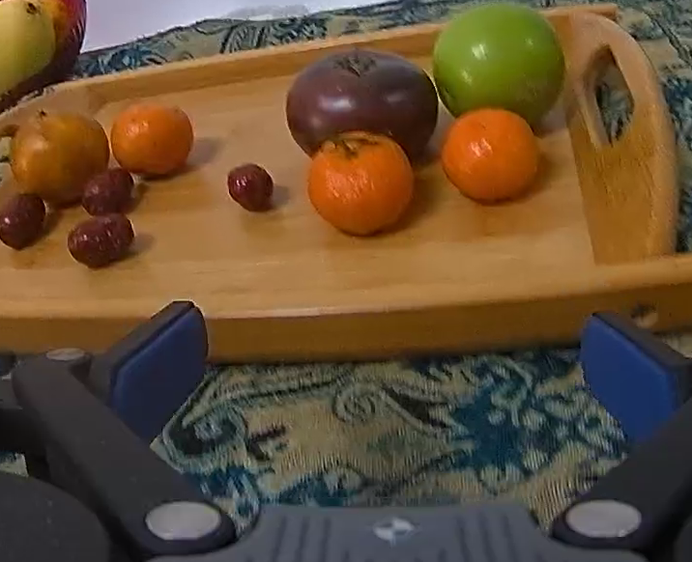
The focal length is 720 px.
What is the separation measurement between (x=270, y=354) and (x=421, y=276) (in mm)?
59

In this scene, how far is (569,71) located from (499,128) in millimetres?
107

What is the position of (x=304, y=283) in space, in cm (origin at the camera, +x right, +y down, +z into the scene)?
(-1.5, 0.1, 26.1)

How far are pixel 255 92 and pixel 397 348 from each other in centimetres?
24.8

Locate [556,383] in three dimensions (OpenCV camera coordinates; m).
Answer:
(0.062, 0.032, 0.208)

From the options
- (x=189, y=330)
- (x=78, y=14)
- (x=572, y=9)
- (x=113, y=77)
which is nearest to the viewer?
(x=189, y=330)

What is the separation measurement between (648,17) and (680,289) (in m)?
0.296

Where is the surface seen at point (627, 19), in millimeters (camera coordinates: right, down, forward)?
(182, -164, 416)

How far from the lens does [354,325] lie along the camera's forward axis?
21.9 cm

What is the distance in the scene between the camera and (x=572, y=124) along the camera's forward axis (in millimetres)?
305

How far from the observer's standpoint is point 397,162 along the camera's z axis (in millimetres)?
261

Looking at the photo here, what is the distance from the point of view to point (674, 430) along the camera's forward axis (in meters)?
0.074

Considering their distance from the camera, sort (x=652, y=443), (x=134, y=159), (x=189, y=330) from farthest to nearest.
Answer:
(x=134, y=159) > (x=189, y=330) > (x=652, y=443)

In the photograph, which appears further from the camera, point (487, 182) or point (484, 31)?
point (484, 31)

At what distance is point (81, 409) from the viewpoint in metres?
0.083

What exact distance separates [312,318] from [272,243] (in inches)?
2.92

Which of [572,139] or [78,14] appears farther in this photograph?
[78,14]

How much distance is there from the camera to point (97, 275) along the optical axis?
296 millimetres

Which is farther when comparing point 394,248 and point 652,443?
point 394,248

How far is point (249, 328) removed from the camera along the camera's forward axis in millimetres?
228

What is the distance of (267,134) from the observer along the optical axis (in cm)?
36.7

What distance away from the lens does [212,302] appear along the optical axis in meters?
0.231

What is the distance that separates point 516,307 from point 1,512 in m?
0.166
